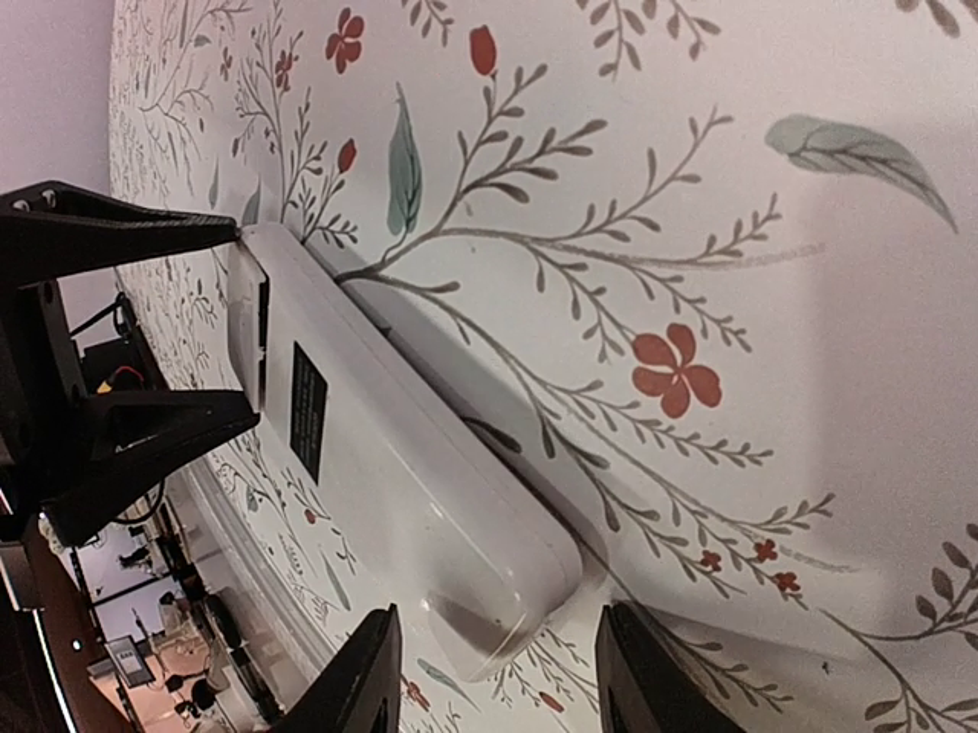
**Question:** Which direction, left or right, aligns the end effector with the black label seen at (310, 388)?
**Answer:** For the black label seen at (310, 388), it's left.

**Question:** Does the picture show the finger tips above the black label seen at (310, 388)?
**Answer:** No.

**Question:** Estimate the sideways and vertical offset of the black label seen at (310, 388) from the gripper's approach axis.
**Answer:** It's 4.3 cm left and 3.3 cm up in the gripper's frame.

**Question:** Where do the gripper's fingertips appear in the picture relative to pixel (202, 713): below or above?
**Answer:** In the picture, the gripper's fingertips are above pixel (202, 713).

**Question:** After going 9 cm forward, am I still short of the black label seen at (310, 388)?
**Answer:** no

